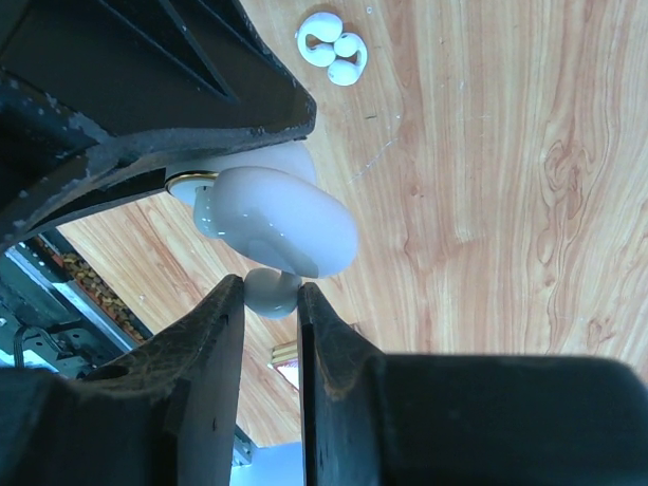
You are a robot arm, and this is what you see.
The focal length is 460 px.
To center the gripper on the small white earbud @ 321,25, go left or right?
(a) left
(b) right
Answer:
b
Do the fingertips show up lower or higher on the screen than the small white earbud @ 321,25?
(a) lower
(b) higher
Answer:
a
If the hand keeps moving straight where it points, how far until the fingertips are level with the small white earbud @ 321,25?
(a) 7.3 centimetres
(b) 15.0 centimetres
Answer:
b
